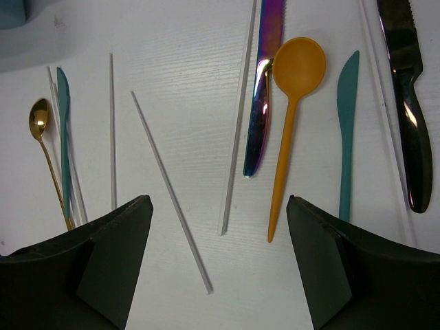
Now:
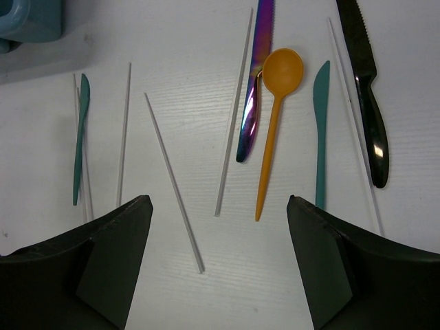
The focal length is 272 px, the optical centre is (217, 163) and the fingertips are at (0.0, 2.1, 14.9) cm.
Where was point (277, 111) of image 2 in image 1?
[292, 116]
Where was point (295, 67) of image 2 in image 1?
[315, 61]
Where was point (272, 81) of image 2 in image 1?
[286, 79]
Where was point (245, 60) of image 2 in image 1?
[249, 50]
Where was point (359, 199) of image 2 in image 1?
[392, 224]
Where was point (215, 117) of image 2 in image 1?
[216, 121]
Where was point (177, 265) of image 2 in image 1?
[182, 283]
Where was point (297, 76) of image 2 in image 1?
[317, 73]
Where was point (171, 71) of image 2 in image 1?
[160, 64]
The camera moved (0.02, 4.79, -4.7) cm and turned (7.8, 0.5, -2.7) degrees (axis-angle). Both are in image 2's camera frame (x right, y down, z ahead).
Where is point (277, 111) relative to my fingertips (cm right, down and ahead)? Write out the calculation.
Same point in image 1: (292, 116)
Lens distortion: small
With the camera's turn undone = (292, 116) rotated by (-7.8, -0.5, 2.7) degrees = (290, 157)
Parallax in y = 157 - 111 = 46 px
Pixels from centre = 157 - 163 = -6 px
Depth = (focal length · move down - pixels from centre · move ahead) / parallax = (272 · 4.79 - (-6) · (-4.7)) / 46 = (1302.88 - 28.2) / 46 = 1274.68 / 46 = 27.7 cm
Right of the camera = (x - centre x) · depth / focal length = (277 - 217) · 27.7 / 272 = 6.1 cm
Down from the camera = (y - centre y) · depth / focal length = (111 - 163) · 27.7 / 272 = -5.3 cm
From the fingertips = (right, down, depth) - fingertips = (6.1, -5.3, 27.7) - (0.0, 2.1, 14.9) = (6.1, -7.4, 12.8) cm
Is that point where the fingertips would close? no
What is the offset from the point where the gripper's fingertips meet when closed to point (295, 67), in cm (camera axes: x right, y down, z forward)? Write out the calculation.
Same point in image 1: (315, 61)
Lens distortion: small
With the camera's turn undone = (315, 61) rotated by (-7.8, -0.5, 2.7) degrees = (312, 106)
Parallax in y = 106 - 67 = 39 px
Pixels from centre = 106 - 163 = -57 px
Depth = (focal length · move down - pixels from centre · move ahead) / parallax = (272 · 4.79 - (-57) · (-4.7)) / 39 = (1302.88 - 267.9) / 39 = 1034.98 / 39 = 26.5 cm
Right of the camera ≈ 7.7 cm
Down from the camera ≈ -9.5 cm
From the fingertips = (right, down, depth) - fingertips = (7.7, -9.5, 26.5) - (0.0, 2.1, 14.9) = (7.7, -11.6, 11.6) cm
Is that point where the fingertips would close? no
